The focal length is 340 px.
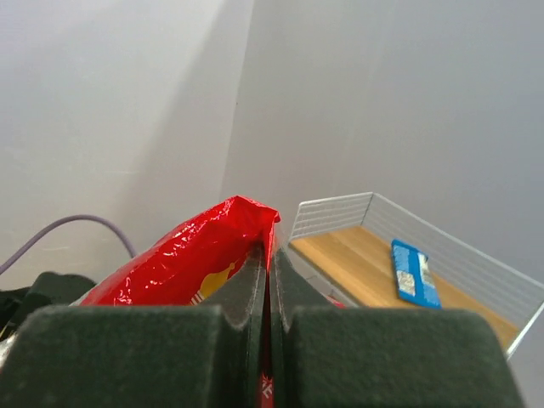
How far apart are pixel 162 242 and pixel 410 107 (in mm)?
618

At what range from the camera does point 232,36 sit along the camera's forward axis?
871 millimetres

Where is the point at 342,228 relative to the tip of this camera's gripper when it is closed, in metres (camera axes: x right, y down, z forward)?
(0.130, 0.018, 0.460)

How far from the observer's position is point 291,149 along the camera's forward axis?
33.34 inches

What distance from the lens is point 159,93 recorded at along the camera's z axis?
80.2 centimetres

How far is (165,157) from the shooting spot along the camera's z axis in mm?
888

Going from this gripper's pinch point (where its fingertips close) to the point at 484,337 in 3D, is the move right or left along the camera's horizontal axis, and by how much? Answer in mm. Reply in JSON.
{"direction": "right", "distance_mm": 23}

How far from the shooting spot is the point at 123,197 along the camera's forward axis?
2.808ft

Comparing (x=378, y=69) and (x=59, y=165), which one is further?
(x=59, y=165)

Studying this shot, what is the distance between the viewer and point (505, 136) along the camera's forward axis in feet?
1.723

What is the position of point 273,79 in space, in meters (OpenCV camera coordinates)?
(0.002, -0.329, 0.855)

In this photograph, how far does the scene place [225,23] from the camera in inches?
33.10

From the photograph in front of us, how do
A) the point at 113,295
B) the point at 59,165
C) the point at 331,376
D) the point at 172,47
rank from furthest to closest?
the point at 172,47, the point at 59,165, the point at 113,295, the point at 331,376

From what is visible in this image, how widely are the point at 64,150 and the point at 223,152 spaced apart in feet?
1.415

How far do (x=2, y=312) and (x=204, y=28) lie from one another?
2.369 feet

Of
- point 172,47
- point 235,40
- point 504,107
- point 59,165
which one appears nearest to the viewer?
point 504,107

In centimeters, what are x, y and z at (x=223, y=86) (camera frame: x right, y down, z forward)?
(-13.3, -33.5, 91.9)

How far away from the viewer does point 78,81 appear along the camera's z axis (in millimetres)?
674

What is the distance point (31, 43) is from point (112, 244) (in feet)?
1.608

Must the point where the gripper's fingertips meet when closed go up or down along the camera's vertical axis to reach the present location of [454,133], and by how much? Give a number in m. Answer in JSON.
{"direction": "up", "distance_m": 0.148}

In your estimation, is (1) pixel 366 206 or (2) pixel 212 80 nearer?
(1) pixel 366 206

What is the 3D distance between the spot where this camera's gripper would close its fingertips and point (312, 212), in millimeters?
383

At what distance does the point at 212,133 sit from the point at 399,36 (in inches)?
21.39

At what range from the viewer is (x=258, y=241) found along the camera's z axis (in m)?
0.133

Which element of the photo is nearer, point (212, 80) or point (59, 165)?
point (59, 165)

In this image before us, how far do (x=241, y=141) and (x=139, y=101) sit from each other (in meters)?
0.301

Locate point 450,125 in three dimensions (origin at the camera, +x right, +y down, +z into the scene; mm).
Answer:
(312, -144, 579)
